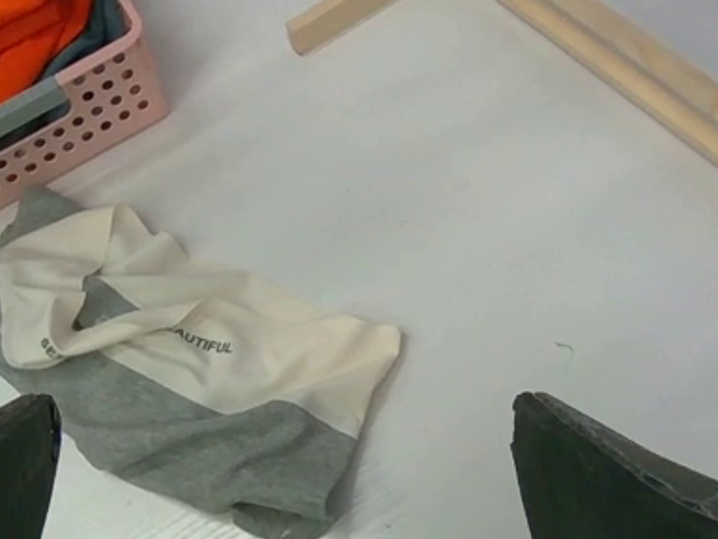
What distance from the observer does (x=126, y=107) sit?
1.800ft

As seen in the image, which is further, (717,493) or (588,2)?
(588,2)

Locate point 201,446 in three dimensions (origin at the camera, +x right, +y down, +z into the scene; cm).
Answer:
(-8.4, 9.4, 42.0)

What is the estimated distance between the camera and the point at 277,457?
41.4 centimetres

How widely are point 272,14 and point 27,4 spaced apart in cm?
18.2

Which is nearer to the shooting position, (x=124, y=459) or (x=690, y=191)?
(x=124, y=459)

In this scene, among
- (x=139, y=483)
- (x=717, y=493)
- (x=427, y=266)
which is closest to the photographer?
(x=717, y=493)

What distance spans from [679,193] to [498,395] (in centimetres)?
16.6

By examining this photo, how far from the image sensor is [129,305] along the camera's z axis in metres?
0.472

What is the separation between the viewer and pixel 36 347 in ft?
1.463

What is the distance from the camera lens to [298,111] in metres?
0.565

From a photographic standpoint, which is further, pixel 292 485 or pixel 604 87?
pixel 604 87

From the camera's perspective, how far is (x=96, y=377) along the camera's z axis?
450mm

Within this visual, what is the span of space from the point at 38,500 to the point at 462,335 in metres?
0.349

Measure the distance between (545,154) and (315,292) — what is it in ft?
0.552

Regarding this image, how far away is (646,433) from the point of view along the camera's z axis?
16.58 inches

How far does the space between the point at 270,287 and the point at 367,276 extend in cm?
6.0

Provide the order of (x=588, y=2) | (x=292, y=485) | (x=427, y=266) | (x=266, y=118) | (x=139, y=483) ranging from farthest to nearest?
(x=266, y=118), (x=588, y=2), (x=427, y=266), (x=139, y=483), (x=292, y=485)

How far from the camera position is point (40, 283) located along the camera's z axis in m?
0.472

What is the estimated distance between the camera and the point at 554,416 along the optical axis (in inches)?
5.12

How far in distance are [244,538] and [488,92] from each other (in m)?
0.325

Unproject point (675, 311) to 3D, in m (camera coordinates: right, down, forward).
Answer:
(0.171, 0.024, 0.454)

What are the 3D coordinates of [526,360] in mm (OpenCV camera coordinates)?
(91, 50, 450)
